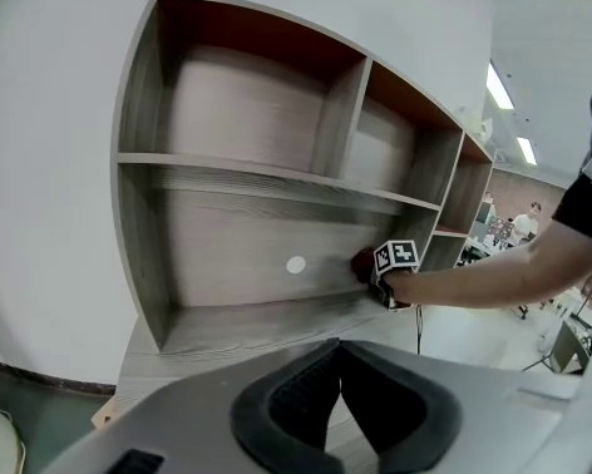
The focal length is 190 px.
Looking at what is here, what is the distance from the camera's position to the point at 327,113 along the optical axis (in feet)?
1.067

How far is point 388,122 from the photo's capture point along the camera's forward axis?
1.308 feet

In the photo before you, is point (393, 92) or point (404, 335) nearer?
point (393, 92)

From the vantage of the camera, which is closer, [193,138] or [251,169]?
[251,169]

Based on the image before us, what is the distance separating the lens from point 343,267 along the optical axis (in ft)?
1.759

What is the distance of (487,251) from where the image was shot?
1.651 metres

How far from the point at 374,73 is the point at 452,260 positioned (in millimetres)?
653

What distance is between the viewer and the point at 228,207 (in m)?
0.380

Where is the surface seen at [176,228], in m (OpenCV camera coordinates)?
(-0.242, -0.018, 0.364)

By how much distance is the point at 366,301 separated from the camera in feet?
1.792

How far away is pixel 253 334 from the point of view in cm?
39.2

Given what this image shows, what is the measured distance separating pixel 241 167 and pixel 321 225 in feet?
0.866

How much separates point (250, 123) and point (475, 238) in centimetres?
295.3

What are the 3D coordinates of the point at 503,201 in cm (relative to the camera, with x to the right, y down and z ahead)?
(516.6, -102.8, 301.9)

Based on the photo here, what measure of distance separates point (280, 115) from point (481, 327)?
35.48 inches

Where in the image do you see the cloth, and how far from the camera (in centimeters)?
(365, 263), 51.7 centimeters

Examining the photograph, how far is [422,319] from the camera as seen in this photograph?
48.3 centimetres

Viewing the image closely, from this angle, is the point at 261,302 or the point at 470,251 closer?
the point at 261,302
